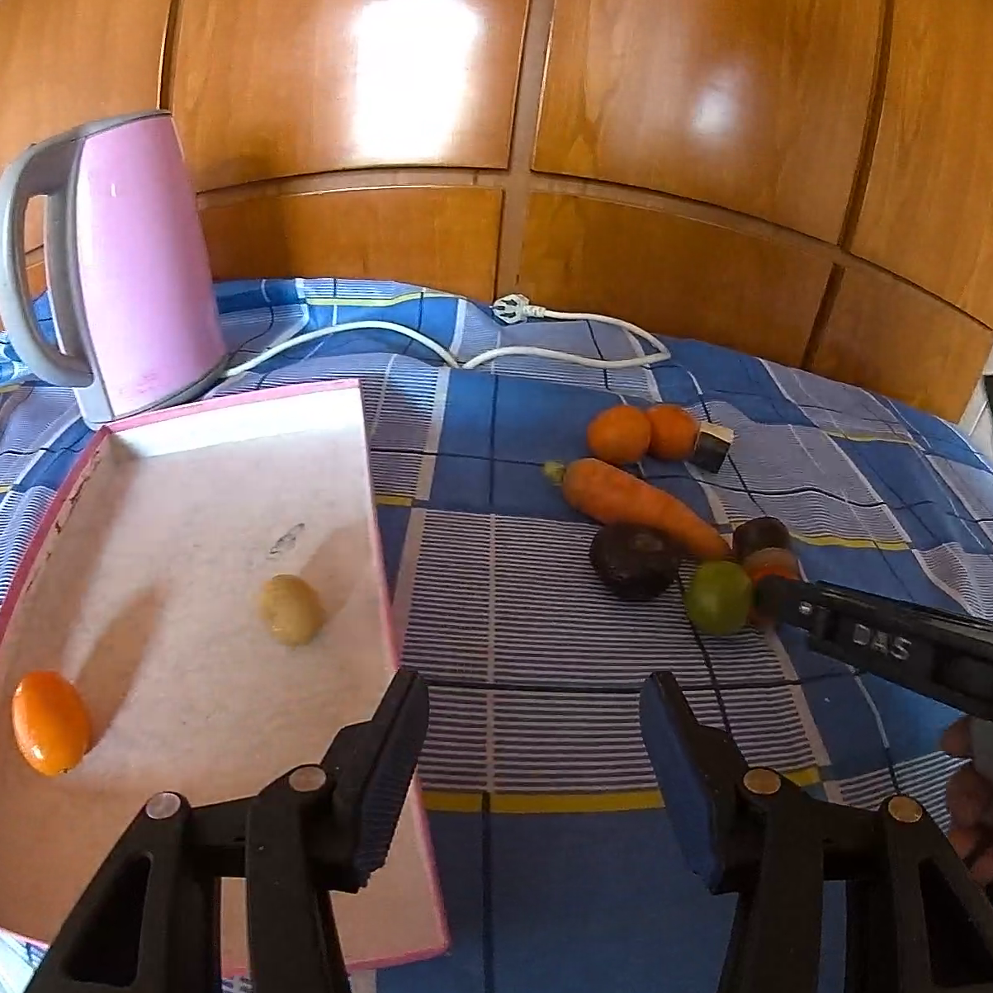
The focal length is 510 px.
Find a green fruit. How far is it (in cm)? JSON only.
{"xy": [717, 599], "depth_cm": 20.6}
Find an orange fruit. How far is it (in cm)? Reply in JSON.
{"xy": [621, 432], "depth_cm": 30.0}
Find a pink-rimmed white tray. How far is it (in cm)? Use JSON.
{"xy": [153, 550], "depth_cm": 20.4}
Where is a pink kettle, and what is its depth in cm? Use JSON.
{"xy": [139, 342], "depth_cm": 25.5}
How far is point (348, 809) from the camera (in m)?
0.069
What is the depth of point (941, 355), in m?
0.527
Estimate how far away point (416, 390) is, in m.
0.326
